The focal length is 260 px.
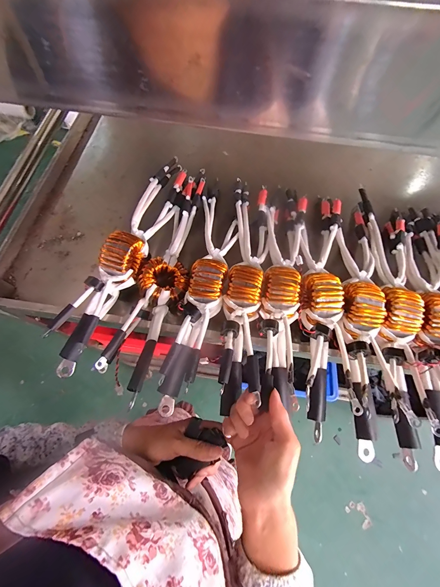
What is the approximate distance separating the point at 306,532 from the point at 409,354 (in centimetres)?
114.9

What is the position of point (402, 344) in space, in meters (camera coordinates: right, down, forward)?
(0.248, 0.069, 0.352)

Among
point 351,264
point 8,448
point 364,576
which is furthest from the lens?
point 364,576

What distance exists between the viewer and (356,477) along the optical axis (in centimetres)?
112.5

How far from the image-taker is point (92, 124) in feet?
2.019

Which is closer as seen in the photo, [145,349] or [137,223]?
[145,349]

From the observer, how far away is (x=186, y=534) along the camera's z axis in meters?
0.223

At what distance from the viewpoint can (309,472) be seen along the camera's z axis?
3.757 feet

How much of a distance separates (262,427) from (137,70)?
331mm

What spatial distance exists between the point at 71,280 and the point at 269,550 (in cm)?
47.1

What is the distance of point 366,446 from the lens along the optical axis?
0.327 m

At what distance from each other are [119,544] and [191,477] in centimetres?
16.8

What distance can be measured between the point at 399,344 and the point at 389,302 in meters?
0.059

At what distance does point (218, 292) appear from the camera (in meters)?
0.368

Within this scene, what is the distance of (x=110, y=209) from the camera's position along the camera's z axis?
520 millimetres

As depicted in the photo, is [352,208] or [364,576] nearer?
[352,208]

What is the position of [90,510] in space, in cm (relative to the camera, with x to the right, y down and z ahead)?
(-10.6, 17.8, 21.2)

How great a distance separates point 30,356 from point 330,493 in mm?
1517

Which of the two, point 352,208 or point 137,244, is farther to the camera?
point 352,208

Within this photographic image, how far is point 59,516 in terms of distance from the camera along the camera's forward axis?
0.199m

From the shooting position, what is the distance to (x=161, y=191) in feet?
1.636

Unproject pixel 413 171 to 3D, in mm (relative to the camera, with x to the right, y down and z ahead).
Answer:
(416, -263, 556)

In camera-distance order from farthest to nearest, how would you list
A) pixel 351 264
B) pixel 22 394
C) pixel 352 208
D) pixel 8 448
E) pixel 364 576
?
pixel 22 394, pixel 364 576, pixel 352 208, pixel 351 264, pixel 8 448
